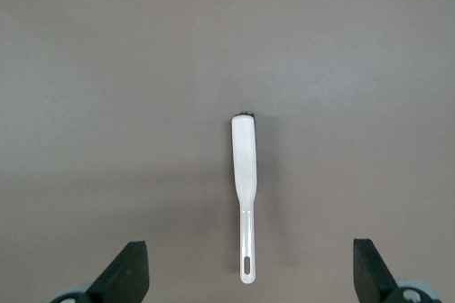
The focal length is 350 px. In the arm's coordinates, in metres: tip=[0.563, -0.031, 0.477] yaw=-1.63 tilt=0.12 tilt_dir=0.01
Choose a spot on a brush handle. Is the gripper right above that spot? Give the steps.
Brush handle: pixel (246, 215)
Going straight down, the gripper lands at: (268, 151)
Gap right in the image ≈ -0.037 m
Gap up in the image ≈ -0.105 m
Image right, in the arm's axes = (cos(yaw), sin(yaw)) = (cos(-1.63), sin(-1.63)) = (-0.059, -0.998)
Image up, in the arm's axes = (-sin(yaw), cos(yaw)) = (0.998, -0.059)
Move = gap right × image right + gap up × image up = -0.037 × (-0.059, -0.998) + (-0.105) × (0.998, -0.059) = (-0.103, 0.043) m
Target = tip + move = (0.563, -0.031) + (-0.103, 0.043) = (0.460, 0.012) m
Length of the move = √((-0.103)² + 0.043²) = 0.112 m
Lined up (within 0.02 m)? 0.112 ≥ 0.02, so no
